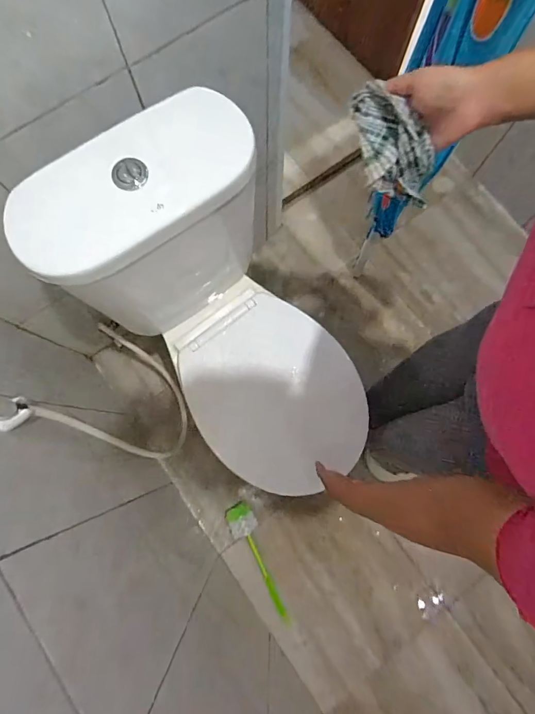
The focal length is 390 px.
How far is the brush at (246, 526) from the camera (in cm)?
111.7
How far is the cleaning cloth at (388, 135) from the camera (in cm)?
45.5
